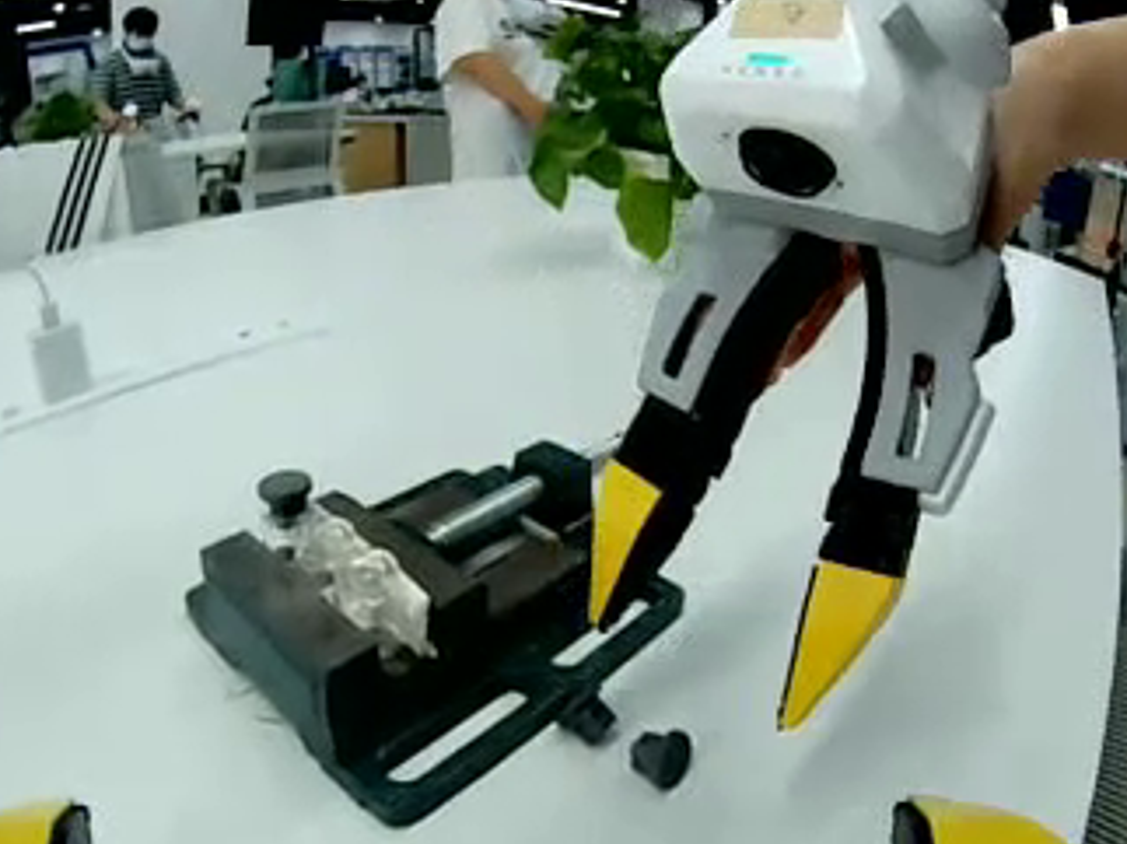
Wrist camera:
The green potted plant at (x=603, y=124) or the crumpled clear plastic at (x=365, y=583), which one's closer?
The crumpled clear plastic.
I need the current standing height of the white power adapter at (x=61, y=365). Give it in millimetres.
51 millimetres.
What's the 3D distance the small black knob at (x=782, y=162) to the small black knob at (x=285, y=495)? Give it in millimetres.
175 millimetres.
